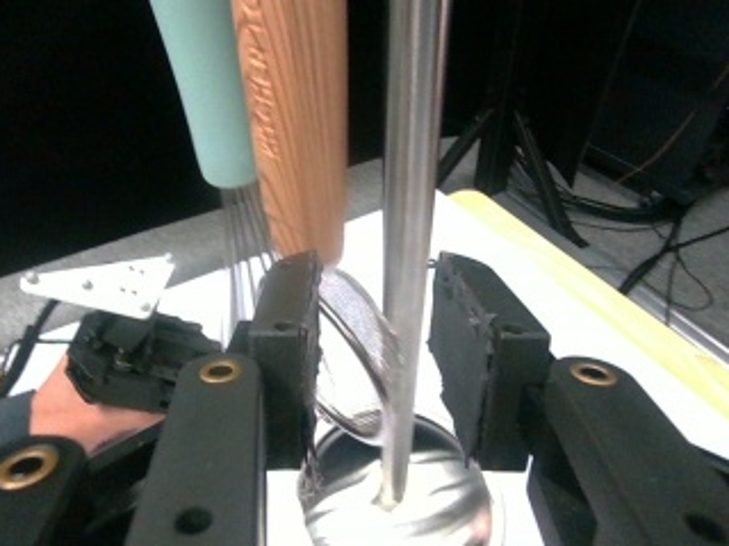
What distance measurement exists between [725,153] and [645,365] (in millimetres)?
1431

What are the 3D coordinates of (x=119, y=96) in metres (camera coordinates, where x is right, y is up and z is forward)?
(-0.558, 0.403, 1.084)

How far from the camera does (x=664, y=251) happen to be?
1.45 metres

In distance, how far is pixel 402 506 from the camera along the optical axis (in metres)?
0.34

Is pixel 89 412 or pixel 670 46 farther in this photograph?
pixel 670 46

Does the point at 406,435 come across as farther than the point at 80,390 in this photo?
No

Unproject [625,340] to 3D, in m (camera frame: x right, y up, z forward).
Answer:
(0.227, -0.059, 0.450)

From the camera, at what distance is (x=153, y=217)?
4.313 feet

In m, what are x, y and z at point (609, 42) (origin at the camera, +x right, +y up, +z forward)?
(0.602, 0.572, 1.264)

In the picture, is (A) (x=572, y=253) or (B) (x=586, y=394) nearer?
(B) (x=586, y=394)

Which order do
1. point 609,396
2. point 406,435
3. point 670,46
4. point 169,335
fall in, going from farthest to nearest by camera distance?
1. point 670,46
2. point 169,335
3. point 406,435
4. point 609,396

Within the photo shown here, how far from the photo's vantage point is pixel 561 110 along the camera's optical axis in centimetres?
145.6

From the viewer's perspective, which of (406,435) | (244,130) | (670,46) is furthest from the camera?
(670,46)

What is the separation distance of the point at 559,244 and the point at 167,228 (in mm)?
1142

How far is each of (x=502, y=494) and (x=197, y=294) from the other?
1.091ft

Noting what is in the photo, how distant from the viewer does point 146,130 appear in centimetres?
116.3

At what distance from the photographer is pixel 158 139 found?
1.19 m

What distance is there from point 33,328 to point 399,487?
0.28 metres

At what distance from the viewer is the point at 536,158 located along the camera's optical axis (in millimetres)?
1453

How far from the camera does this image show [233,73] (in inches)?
4.98

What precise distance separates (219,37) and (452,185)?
157.2 centimetres

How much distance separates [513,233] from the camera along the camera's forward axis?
0.58m

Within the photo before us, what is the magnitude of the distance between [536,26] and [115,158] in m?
1.12
